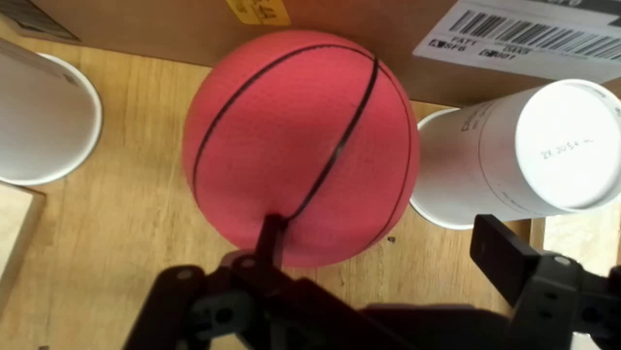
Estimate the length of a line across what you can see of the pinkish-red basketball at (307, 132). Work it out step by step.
Real span: about 8.0 cm
Endpoints: (275, 212), (345, 39)
Span in the image = sqrt((345 - 275)^2 + (212 - 39)^2) = 187 px
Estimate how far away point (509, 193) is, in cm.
16.1
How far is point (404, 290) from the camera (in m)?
0.255
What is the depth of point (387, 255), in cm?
25.6
